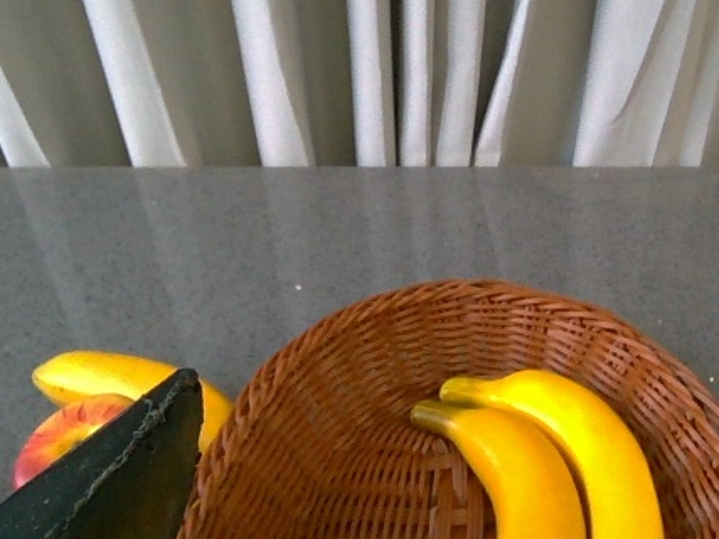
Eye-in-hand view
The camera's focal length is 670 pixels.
In camera coordinates, point [270, 71] has a depth of 634 millimetres.
Point [315, 27] lies at roughly 631 millimetres from the camera.
The distance from the camera to point [308, 9] is 619 millimetres.
From the viewpoint of this photo, point [68, 85] is 711 millimetres away.
The distance from the camera to point [270, 388] is 346 millimetres.
Judging by eye, point [556, 324] is 373 millimetres from the camera.
